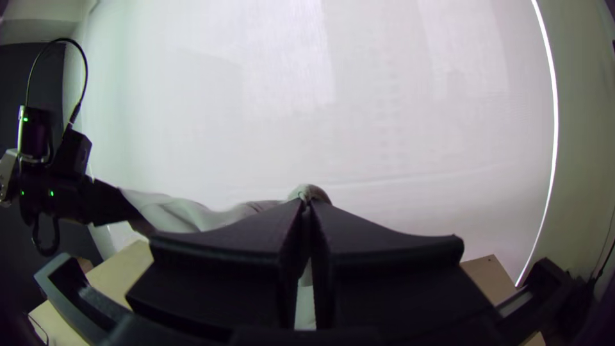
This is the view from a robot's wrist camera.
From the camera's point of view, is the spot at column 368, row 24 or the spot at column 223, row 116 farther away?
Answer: spot at column 223, row 116
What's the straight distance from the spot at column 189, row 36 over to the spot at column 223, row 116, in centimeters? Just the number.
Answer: 25.7
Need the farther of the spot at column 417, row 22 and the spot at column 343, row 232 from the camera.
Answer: spot at column 417, row 22
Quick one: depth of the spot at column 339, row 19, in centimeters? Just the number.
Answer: 40.8
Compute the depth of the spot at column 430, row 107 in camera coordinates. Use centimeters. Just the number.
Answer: 40.0
